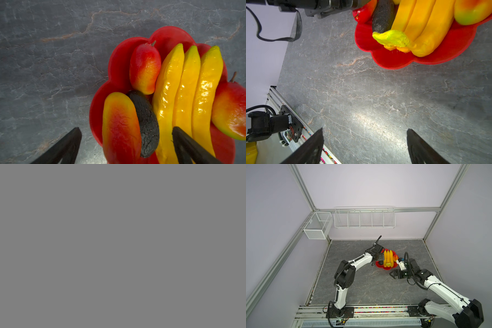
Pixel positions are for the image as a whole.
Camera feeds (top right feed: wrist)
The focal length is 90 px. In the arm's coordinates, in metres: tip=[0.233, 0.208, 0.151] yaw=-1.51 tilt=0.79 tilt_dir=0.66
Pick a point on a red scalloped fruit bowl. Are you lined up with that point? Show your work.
Red scalloped fruit bowl: pixel (396, 61)
Going straight down, the gripper lands at: (393, 113)
Offset right in the image ≈ 0.020 m
Offset up in the image ≈ 0.099 m
Image right, in the arm's axes = (cos(yaw), sin(yaw)) = (cos(-1.51), sin(-1.51)) = (0.061, -0.998)
Image up, in the arm's axes = (-sin(yaw), cos(yaw)) = (0.998, 0.061)
Move = offset right * image right + offset up * image up = 0.020 * (0.061, -0.998) + 0.099 * (0.998, 0.061) = (0.100, -0.014) m
New position = tip + move = (0.233, 0.208) + (0.100, -0.014) = (0.333, 0.194) m
Distance to move = sqrt(0.100^2 + (-0.014)^2) = 0.101 m
Lined up (within 0.02 m)? 0.101 >= 0.02, so no
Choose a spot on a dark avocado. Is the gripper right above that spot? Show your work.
Dark avocado: pixel (381, 17)
Going straight down, the gripper lands at: (393, 113)
Offset right in the image ≈ -0.002 m
Offset up in the image ≈ 0.191 m
Image right, in the arm's axes = (cos(yaw), sin(yaw)) = (cos(-1.51), sin(-1.51)) = (0.061, -0.998)
Image up, in the arm's axes = (-sin(yaw), cos(yaw)) = (0.998, 0.061)
Move = offset right * image right + offset up * image up = -0.002 * (0.061, -0.998) + 0.191 * (0.998, 0.061) = (0.190, 0.014) m
New position = tip + move = (0.233, 0.208) + (0.190, 0.014) = (0.423, 0.222) m
Distance to move = sqrt(0.190^2 + 0.014^2) = 0.191 m
Lined up (within 0.02 m)? 0.191 >= 0.02, so no
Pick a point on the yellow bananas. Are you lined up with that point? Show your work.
Yellow bananas: pixel (425, 29)
Going straight down, the gripper lands at: (393, 113)
Offset right in the image ≈ 0.073 m
Offset up in the image ≈ 0.147 m
Image right, in the arm's axes = (cos(yaw), sin(yaw)) = (cos(-1.51), sin(-1.51)) = (0.061, -0.998)
Image up, in the arm's axes = (-sin(yaw), cos(yaw)) = (0.998, 0.061)
Move = offset right * image right + offset up * image up = 0.073 * (0.061, -0.998) + 0.147 * (0.998, 0.061) = (0.151, -0.064) m
New position = tip + move = (0.233, 0.208) + (0.151, -0.064) = (0.384, 0.144) m
Distance to move = sqrt(0.151^2 + (-0.064)^2) = 0.164 m
Lined up (within 0.02 m)? 0.164 >= 0.02, so no
